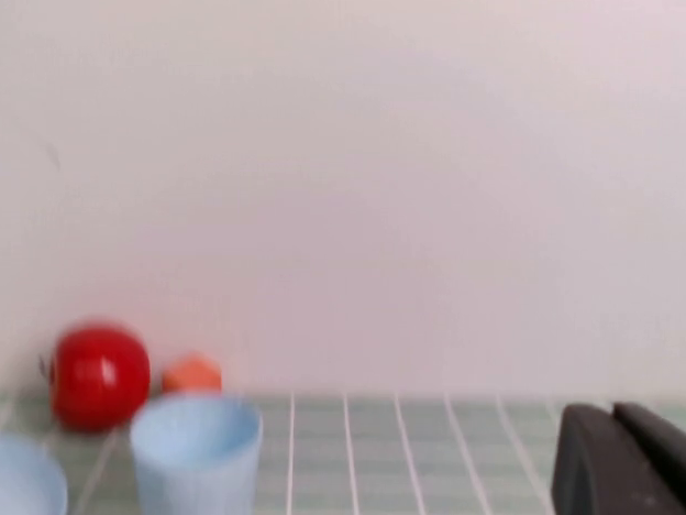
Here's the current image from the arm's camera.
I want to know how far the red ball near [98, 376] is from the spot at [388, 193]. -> ~28cm
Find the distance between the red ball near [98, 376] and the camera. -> ~52cm
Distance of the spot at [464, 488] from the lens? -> ~51cm
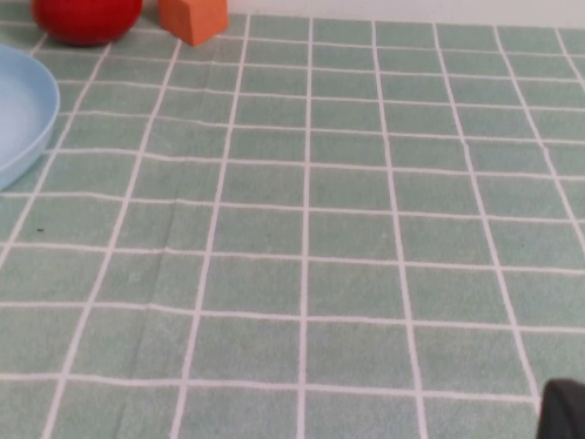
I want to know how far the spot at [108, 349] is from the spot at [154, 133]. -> ~17cm
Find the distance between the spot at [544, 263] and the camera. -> ~37cm
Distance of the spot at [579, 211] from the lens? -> ~41cm
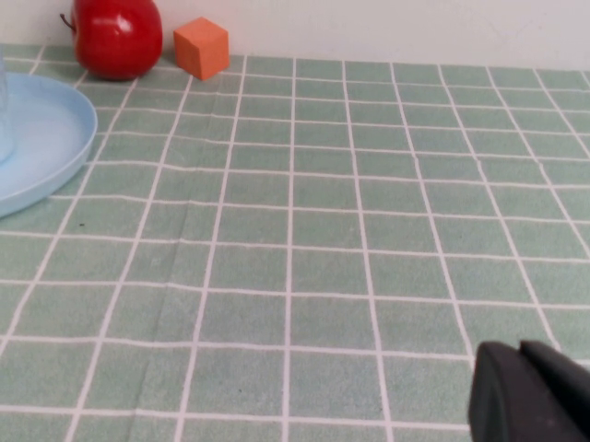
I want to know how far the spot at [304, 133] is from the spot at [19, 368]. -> ~29cm
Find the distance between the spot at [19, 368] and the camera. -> ~28cm
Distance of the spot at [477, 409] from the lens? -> ~11cm
